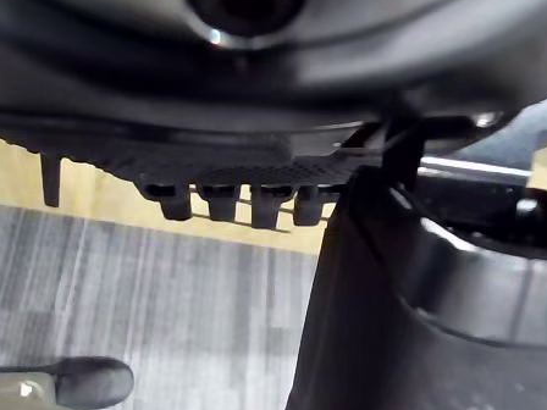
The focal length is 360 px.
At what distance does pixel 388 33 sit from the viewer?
0.154ft

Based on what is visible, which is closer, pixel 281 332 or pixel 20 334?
pixel 20 334

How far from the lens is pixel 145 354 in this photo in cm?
56.8

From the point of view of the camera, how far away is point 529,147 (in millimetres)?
60

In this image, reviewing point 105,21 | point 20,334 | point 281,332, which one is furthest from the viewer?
point 281,332

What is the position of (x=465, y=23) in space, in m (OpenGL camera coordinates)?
(0.022, 0.021, -0.046)

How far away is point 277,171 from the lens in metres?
0.077

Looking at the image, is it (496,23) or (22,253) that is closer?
(496,23)

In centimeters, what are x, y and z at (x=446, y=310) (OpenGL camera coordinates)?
(2.2, -1.3, -4.6)

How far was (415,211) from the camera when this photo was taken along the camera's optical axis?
5.1cm

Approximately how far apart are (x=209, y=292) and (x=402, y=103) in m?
0.641

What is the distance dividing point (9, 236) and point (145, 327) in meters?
0.254

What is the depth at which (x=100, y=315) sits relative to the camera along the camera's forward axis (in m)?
0.554

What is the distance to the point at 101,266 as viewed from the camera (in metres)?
0.577

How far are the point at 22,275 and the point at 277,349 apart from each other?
1.520ft

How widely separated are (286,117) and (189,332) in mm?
628

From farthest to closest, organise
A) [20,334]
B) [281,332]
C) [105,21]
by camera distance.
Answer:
[281,332]
[20,334]
[105,21]

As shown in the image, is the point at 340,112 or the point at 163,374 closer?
the point at 340,112

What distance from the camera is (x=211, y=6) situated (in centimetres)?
4.5

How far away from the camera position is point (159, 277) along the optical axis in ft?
2.022

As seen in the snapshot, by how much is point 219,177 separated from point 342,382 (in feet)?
0.157

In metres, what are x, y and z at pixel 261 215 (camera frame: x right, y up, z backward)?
(-0.004, -0.004, -0.123)
